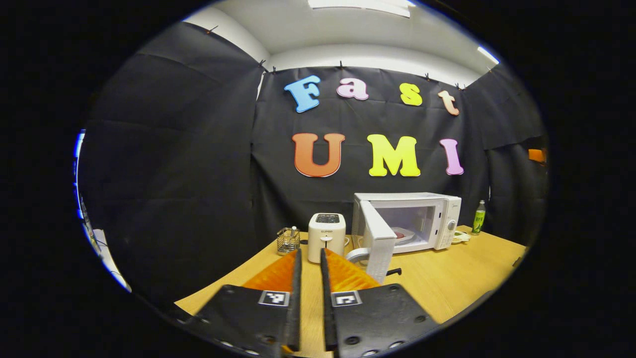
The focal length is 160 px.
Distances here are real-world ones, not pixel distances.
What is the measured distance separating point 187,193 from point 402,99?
1444 millimetres

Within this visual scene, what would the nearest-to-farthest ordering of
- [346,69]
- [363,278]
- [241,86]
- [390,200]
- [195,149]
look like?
[363,278] → [390,200] → [195,149] → [241,86] → [346,69]

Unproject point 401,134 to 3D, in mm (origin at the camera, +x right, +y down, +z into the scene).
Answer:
(558, -349, 887)

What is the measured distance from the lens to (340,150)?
917 millimetres

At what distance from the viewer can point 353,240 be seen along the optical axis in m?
0.628

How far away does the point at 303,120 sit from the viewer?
3.080 feet

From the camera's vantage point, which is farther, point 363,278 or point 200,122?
point 200,122

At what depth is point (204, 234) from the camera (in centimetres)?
58.8

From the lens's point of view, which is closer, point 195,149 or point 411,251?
point 411,251

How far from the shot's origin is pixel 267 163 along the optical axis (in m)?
0.916

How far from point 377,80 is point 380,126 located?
1.530ft

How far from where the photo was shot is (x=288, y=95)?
94.6 centimetres

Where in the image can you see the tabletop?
(447,278)

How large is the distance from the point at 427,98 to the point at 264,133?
126.7 centimetres

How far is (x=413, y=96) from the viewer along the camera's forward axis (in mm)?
871

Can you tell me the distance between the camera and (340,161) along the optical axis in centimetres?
91.3

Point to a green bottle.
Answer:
[478, 217]

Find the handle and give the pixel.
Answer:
(358,256)

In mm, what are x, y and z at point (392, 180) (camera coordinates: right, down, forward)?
(464, -3, 883)

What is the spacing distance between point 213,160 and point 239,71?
0.686m

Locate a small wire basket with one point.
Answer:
(286,240)
